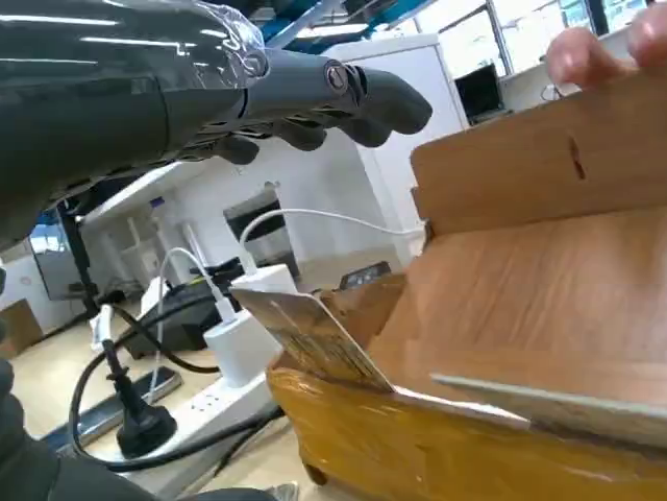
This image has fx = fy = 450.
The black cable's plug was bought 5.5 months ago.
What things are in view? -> A dark robotic hand, an open box, white chargers, cables, a black plug, a power strip and some human fingertips are in view.
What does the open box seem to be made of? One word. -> Cardboard
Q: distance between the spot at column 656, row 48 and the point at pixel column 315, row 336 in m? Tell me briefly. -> Somewhere around 0.184 meters.
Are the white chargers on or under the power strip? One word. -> On
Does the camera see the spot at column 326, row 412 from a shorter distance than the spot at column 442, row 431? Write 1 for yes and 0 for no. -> 0
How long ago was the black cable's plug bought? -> It was bought 5.5 months ago.
